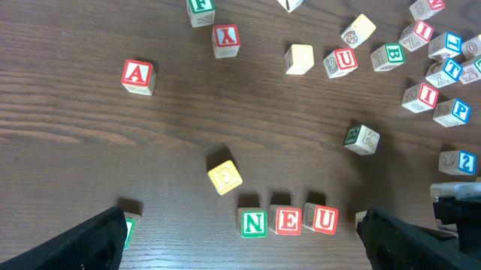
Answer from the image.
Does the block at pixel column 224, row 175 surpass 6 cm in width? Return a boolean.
false
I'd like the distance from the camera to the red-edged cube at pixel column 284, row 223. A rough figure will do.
The camera sees the red-edged cube at pixel column 284, row 223 at a depth of 28 cm.
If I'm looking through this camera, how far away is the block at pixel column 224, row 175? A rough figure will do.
The distance from the camera to the block at pixel column 224, row 175 is 28 cm.
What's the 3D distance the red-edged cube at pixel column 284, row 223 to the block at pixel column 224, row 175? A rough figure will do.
distance from the red-edged cube at pixel column 284, row 223 to the block at pixel column 224, row 175 is roughly 9 cm
